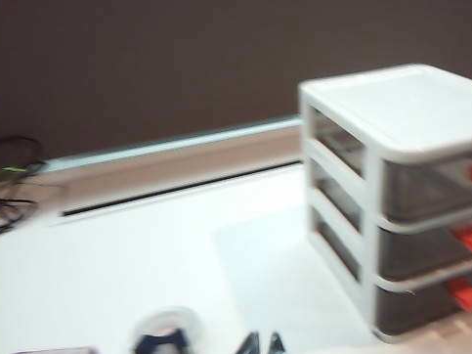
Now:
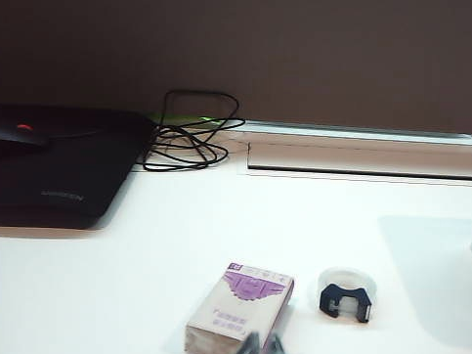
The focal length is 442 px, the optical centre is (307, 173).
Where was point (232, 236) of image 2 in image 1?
[35, 309]
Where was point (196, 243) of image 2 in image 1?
out of view
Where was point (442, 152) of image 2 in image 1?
[279, 137]
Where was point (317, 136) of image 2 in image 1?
[145, 154]
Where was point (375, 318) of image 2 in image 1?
[203, 353]
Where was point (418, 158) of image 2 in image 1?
[255, 151]
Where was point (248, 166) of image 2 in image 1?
[63, 213]
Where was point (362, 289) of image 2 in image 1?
[178, 331]
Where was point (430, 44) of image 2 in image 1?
[232, 34]
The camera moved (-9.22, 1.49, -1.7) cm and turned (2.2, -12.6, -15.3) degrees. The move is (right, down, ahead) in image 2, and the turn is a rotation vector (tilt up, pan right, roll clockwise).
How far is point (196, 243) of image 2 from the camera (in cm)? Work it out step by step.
In image 1: out of view, so can't triangulate
Depth by eye: about 41.3 cm
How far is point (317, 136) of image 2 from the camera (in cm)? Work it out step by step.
In image 1: (145, 154)
Lens distortion: small
With the camera's turn undone = (145, 154) rotated by (-2.2, 12.6, 15.3) degrees = (256, 144)
Parallax in x = 256 - 317 = -61 px
Pixels from centre = 256 - 307 = -51 px
Depth = (focal length * move right - pixels from centre * move ahead) / parallax = (442 * (-9.22) - (-51) * (-1.7)) / (-61) = (-4075.24 - 86.7) / (-61) = -4161.94 / (-61) = 68.2 cm
